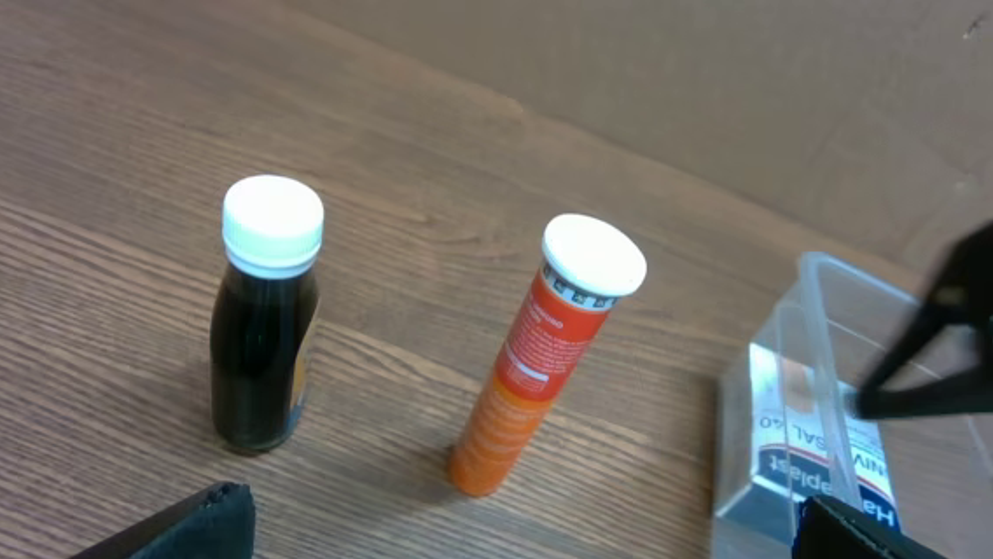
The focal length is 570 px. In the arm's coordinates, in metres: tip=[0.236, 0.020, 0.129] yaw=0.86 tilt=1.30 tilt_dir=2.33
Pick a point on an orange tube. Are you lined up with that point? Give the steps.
Orange tube: at (593, 271)
Going straight down, the gripper lands: below the image
Offset right in the image ≈ 0.023 m
Offset up in the image ≈ 0.082 m
Image right, in the arm's axes = (cos(yaw), sin(yaw)) = (cos(0.86), sin(0.86)) = (0.652, 0.758)
Image up, in the arm's axes = (-sin(yaw), cos(yaw)) = (-0.758, 0.652)
Move = offset right · image right + offset up · image up = 0.023 · (0.652, 0.758) + 0.082 · (-0.758, 0.652) = (-0.047, 0.071) m
Goal = tip + move = (0.236, 0.020) + (-0.047, 0.071) = (0.189, 0.091) m
Length of the move = √((-0.047)² + 0.071²) = 0.085 m
Lined up (within 0.02 m)? 0.085 ≥ 0.02, so no
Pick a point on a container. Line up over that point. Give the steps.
Container: at (266, 306)
Going straight down, the gripper lands: below the image
Offset right in the image ≈ -0.066 m
Offset up in the image ≈ 0.088 m
Image right, in the arm's axes = (cos(yaw), sin(yaw)) = (cos(0.86), sin(0.86)) = (0.652, 0.758)
Image up, in the arm's axes = (-sin(yaw), cos(yaw)) = (-0.758, 0.652)
Move = offset right · image right + offset up · image up = -0.066 · (0.652, 0.758) + 0.088 · (-0.758, 0.652) = (-0.110, 0.007) m
Goal = tip + move = (0.236, 0.020) + (-0.110, 0.007) = (0.126, 0.027) m
Length of the move = √((-0.110)² + 0.007²) = 0.110 m
Already lined up (within 0.02 m)? 0.110 ≥ 0.02, so no
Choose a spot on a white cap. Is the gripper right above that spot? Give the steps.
White cap: at (270, 207)
Going straight down, the gripper lands: below the image
Offset right in the image ≈ -0.072 m
Offset up in the image ≈ 0.102 m
Image right, in the arm's axes = (cos(yaw), sin(yaw)) = (cos(0.86), sin(0.86)) = (0.652, 0.758)
Image up, in the arm's axes = (-sin(yaw), cos(yaw)) = (-0.758, 0.652)
Move = offset right · image right + offset up · image up = -0.072 · (0.652, 0.758) + 0.102 · (-0.758, 0.652) = (-0.124, 0.012) m
Goal = tip + move = (0.236, 0.020) + (-0.124, 0.012) = (0.112, 0.032) m
Length of the move = √((-0.124)² + 0.012²) = 0.125 m
Lined up (within 0.02 m)? 0.125 ≥ 0.02, so no
